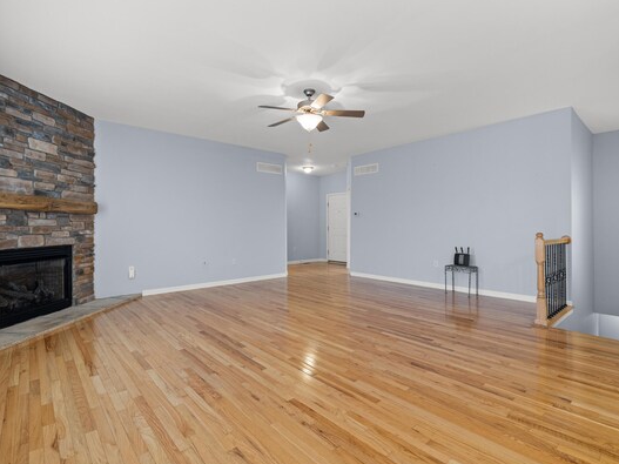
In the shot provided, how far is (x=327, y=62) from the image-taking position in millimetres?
3113

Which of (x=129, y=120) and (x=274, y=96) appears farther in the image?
(x=129, y=120)

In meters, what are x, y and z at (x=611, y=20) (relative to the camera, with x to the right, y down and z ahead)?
(2.31, -1.63, 2.56)

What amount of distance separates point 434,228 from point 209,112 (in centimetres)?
425

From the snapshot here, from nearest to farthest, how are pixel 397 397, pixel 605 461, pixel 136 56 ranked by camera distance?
1. pixel 605 461
2. pixel 397 397
3. pixel 136 56

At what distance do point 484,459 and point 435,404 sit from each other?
1.59 feet

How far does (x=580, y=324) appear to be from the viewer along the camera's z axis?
16.5 feet

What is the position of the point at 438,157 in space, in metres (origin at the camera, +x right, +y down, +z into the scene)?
(2.30, -1.33, 5.91)

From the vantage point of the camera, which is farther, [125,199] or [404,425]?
[125,199]

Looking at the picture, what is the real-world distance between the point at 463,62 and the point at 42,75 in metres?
4.30

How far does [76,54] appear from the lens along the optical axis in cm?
291

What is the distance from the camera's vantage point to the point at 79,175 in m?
4.43

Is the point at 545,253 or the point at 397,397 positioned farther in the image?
the point at 545,253

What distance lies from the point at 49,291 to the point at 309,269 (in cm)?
544

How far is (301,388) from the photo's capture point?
2280 mm

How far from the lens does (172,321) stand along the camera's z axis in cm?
384

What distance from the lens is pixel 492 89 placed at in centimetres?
385

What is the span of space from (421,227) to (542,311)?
2.67 meters

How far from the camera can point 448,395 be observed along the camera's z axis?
221 centimetres

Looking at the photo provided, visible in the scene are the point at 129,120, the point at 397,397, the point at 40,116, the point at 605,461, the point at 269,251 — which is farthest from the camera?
the point at 269,251

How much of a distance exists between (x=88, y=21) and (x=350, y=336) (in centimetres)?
354

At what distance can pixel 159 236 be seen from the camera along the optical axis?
5383 mm

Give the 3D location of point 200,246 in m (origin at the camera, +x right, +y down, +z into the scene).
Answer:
(-1.99, 0.25, 5.86)
